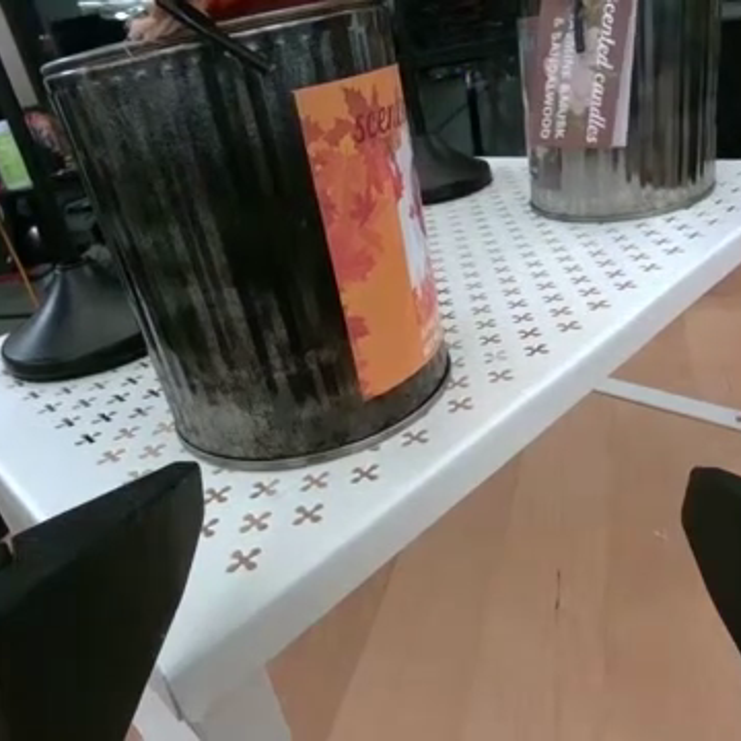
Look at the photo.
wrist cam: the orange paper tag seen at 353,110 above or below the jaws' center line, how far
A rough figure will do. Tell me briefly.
6 cm up in the wrist view.

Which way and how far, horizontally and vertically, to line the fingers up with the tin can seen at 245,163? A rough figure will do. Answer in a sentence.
That's 3 cm left and 5 cm up.

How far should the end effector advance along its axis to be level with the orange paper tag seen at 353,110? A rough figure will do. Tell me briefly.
4 cm or so.

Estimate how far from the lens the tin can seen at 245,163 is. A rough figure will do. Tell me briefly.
About 12 cm.

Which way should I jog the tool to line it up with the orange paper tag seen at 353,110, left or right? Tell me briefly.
Left for the orange paper tag seen at 353,110.

